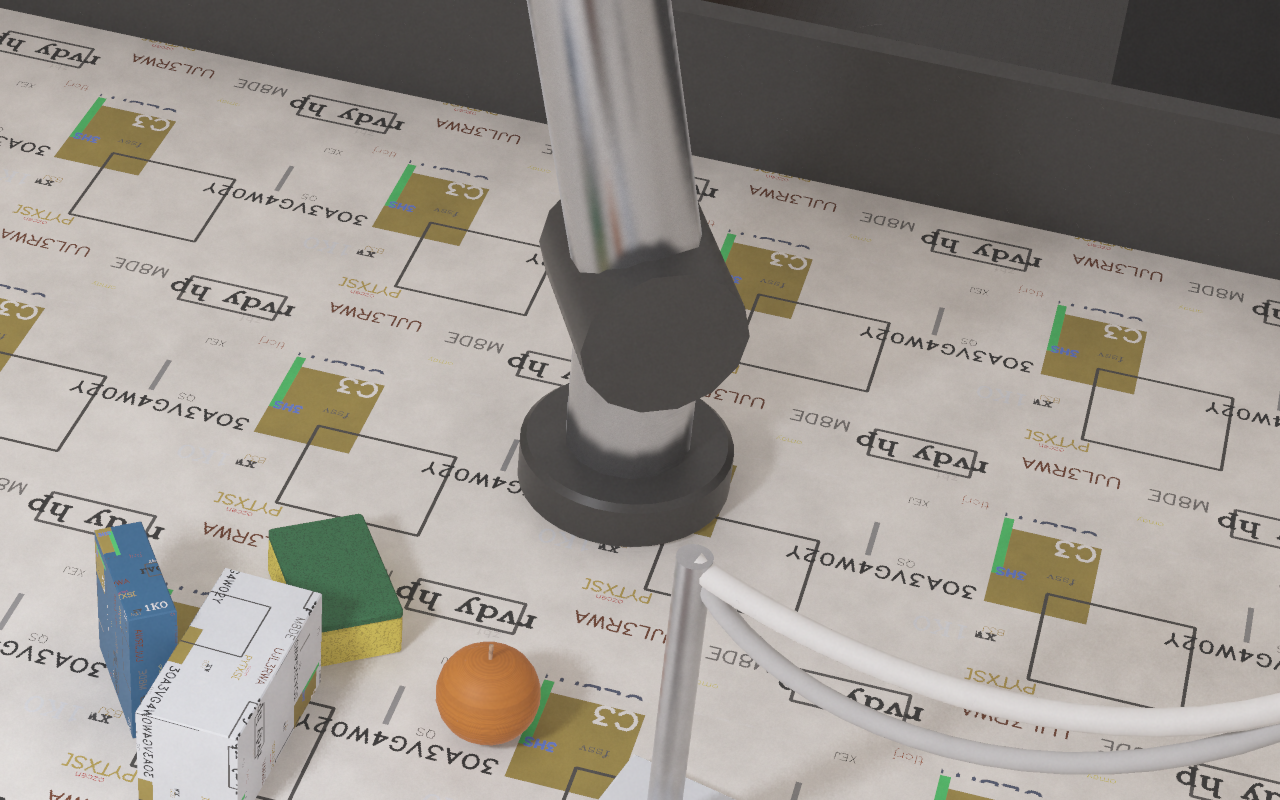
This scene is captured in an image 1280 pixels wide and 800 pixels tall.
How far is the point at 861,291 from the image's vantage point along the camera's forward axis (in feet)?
6.794

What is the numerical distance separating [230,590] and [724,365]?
323 millimetres

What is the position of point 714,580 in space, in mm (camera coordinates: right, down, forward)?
(37, 91, 1505)

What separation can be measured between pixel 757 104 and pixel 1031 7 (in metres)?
1.527

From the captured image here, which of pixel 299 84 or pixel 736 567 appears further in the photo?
pixel 299 84

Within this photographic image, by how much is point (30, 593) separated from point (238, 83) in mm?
563

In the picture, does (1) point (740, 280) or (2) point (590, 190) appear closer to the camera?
(2) point (590, 190)

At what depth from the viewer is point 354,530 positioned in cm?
178.7

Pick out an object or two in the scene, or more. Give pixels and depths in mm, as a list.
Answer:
- sponge (342, 583): 1750 mm

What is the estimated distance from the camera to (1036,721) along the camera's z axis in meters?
1.447

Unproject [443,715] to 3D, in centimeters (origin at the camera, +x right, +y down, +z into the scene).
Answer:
(-11.1, 17.8, 168.7)

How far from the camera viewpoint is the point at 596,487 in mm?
1834

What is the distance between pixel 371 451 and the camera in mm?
1897

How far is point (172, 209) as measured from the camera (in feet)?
6.827

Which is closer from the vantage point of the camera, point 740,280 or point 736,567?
point 736,567

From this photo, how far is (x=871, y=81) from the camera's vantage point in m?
2.108

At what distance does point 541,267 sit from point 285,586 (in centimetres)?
44.1

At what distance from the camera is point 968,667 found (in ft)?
5.863
